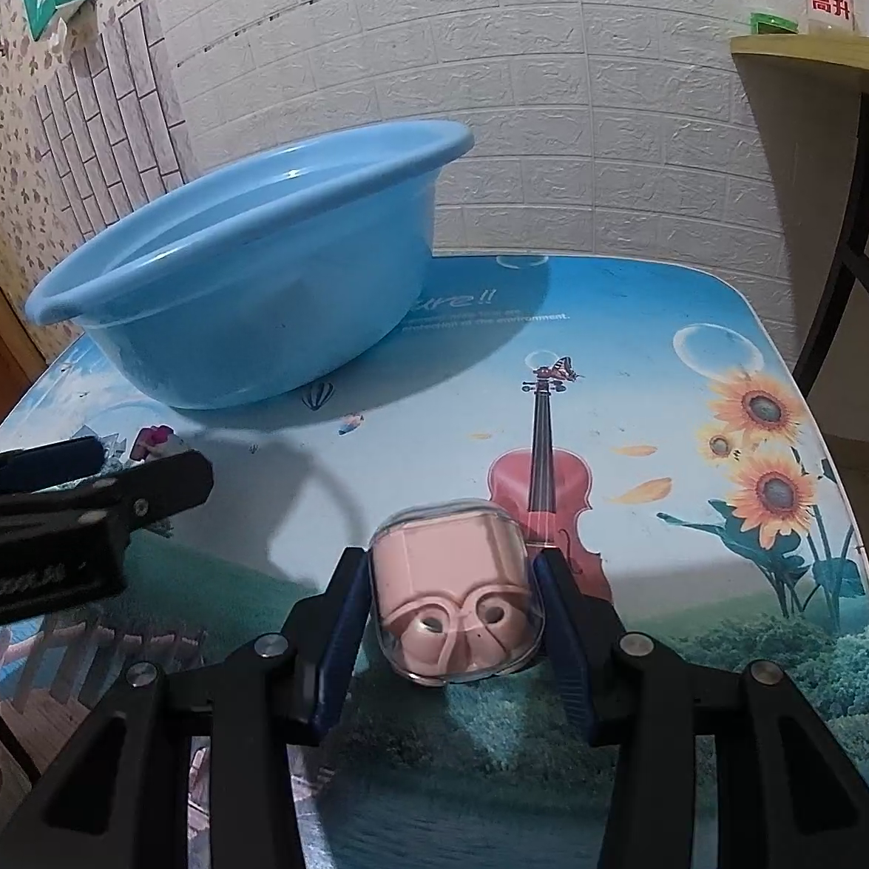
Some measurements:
### If I'm looking through this camera, how far away is the toy at (154, 440)? I need it in m.
about 0.147m

### How wide must the gripper open to fit around the pink earbud case at (458, 599)? I need it in m.
about 0.038m

### Depth estimate for the pink earbud case at (458, 599), please. I need it in m.
about 0.098m

